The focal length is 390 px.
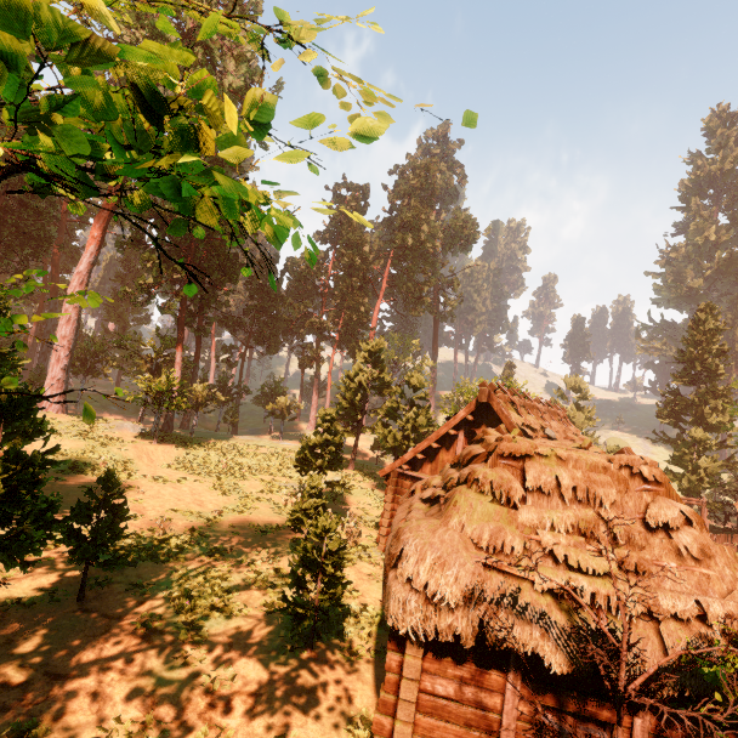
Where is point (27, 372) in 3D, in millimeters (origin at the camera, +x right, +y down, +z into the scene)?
(-49506, 461, 55555)

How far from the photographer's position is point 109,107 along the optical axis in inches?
109

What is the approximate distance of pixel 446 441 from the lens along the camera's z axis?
17.0m

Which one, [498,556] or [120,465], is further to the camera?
[120,465]

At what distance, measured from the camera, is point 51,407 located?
29.4 metres

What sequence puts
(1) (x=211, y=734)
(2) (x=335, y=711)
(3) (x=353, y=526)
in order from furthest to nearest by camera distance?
(3) (x=353, y=526) > (2) (x=335, y=711) > (1) (x=211, y=734)

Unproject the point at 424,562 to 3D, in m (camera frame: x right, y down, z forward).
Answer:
(0.96, 3.39, 6.79)

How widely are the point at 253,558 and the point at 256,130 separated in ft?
52.2

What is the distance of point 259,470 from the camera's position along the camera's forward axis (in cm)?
2944

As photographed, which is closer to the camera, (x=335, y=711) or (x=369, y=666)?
(x=335, y=711)

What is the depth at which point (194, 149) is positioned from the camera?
9.68ft

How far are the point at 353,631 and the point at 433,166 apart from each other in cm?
6143

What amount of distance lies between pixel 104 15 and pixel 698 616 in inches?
389

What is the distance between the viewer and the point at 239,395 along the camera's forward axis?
48.1m

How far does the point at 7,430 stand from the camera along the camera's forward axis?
47.2ft

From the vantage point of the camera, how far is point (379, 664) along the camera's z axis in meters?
10.3

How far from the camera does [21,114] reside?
3242 mm

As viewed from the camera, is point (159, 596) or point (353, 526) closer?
point (159, 596)

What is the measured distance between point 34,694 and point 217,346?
69.3 meters

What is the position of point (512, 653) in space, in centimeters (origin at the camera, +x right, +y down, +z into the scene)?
(246, 489, 666)

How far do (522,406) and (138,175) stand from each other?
17.8 meters

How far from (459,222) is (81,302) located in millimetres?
60247

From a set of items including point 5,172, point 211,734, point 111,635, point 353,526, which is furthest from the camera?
point 353,526
